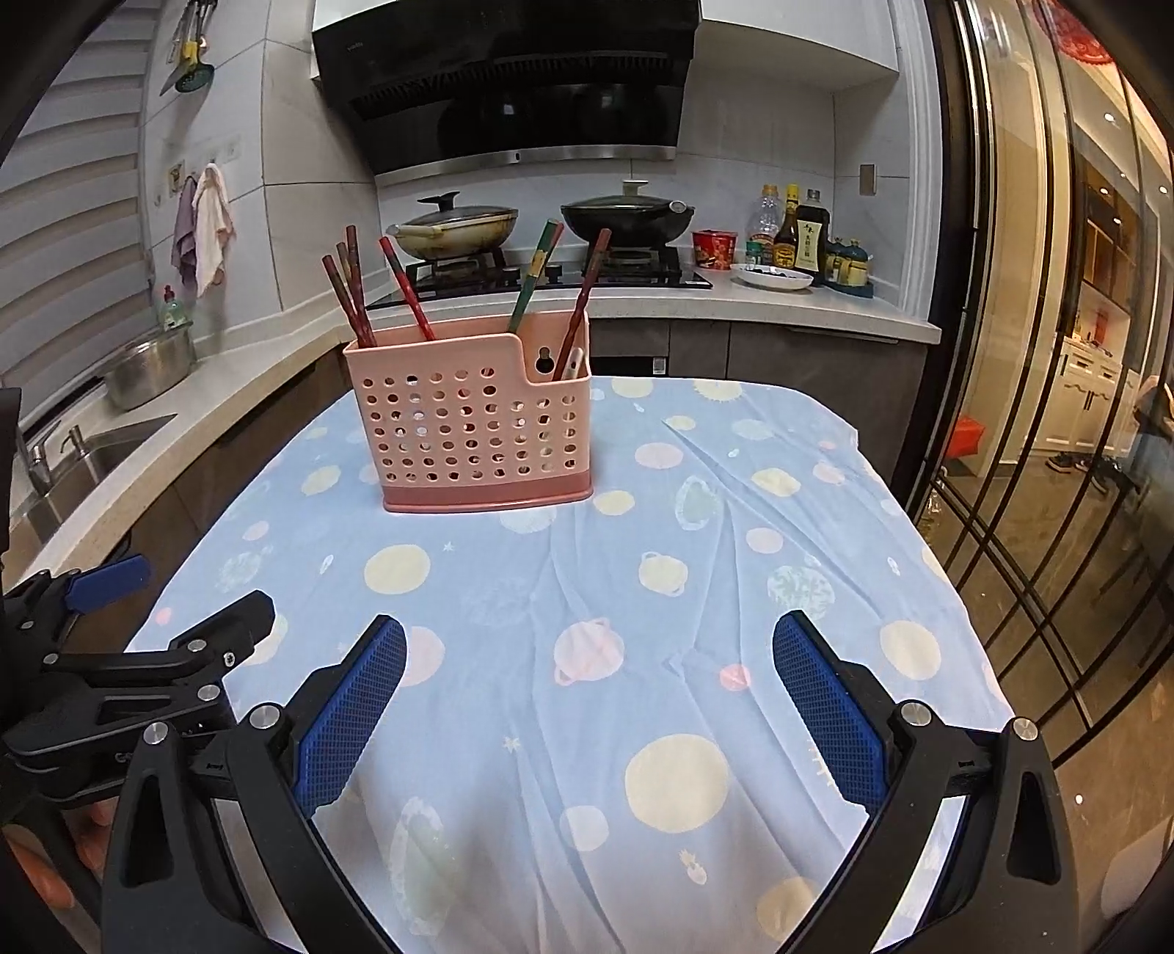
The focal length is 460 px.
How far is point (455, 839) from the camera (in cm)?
16.2
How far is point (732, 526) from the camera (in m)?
0.34
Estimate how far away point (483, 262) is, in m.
1.03
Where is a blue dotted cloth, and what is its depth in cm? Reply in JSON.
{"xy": [588, 763], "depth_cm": 20.0}
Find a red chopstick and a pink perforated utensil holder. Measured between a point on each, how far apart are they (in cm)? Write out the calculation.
Red chopstick: at (385, 243), depth ≈ 30.6 cm
Pink perforated utensil holder: at (467, 419), depth ≈ 32.4 cm
Offset across the image ≈ 17.0 cm
Depth offset = 32.4 - 30.6 = 1.8 cm
Distance = sqrt(offset across the image^2 + depth offset^2) = sqrt(17.0^2 + 1.8^2) = 17.1 cm
